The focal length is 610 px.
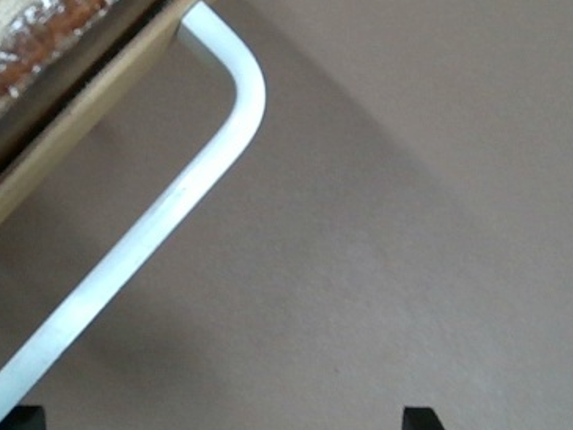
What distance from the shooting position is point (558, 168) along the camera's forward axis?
31.9 centimetres

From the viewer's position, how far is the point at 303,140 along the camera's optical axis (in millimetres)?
292

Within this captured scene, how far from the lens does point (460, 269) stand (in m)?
0.304

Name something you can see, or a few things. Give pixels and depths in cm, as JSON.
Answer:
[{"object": "white loop handle", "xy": [167, 203], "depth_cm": 12.8}]

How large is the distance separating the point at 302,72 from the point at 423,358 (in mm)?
150

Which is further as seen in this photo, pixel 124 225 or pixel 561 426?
pixel 561 426

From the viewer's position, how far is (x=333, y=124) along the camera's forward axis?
29.6 cm

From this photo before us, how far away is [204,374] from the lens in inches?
10.87

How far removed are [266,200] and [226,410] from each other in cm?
9.8

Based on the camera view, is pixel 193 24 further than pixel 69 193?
No

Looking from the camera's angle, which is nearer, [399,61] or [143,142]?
[143,142]

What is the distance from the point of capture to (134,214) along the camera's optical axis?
27.4 centimetres

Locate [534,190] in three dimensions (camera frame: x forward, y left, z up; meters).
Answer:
(0.315, -0.126, 0.013)

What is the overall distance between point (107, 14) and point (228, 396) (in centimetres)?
20.9

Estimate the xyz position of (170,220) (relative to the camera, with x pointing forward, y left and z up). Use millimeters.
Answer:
(128, 25, -1)

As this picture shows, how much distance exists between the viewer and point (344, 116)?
11.70 inches

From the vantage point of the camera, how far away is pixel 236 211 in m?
0.284

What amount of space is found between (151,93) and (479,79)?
0.165 metres
